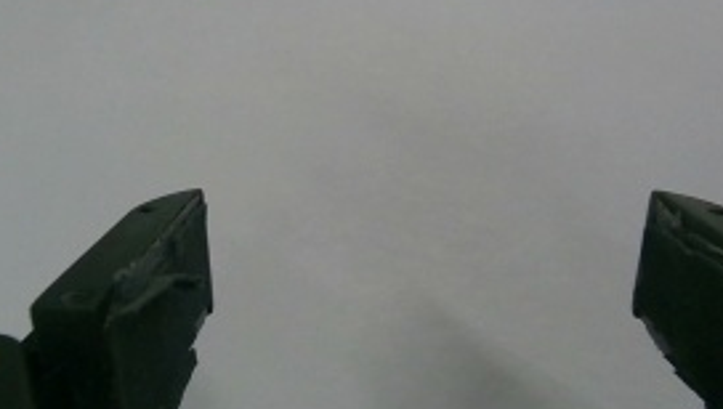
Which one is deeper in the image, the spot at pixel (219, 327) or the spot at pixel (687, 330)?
The spot at pixel (219, 327).

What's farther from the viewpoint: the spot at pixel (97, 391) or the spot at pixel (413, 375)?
The spot at pixel (413, 375).

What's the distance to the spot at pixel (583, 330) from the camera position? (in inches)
5.5 inches.

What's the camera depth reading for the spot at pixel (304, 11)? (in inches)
8.2 inches.

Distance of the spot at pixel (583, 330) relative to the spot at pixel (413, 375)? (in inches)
1.7 inches.

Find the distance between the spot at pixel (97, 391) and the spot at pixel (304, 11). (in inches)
6.6 inches.

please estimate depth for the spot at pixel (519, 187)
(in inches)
6.4 inches.

